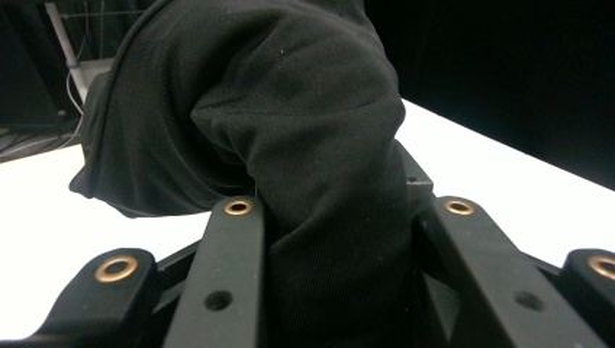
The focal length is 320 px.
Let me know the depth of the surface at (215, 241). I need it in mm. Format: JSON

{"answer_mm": 67}

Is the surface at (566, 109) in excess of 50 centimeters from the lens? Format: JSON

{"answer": true}

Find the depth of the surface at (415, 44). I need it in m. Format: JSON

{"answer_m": 1.161}

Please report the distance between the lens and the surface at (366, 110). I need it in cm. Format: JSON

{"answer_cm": 7.9}

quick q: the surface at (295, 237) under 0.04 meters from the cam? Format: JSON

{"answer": false}

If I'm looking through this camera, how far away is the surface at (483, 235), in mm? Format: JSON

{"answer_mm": 66}

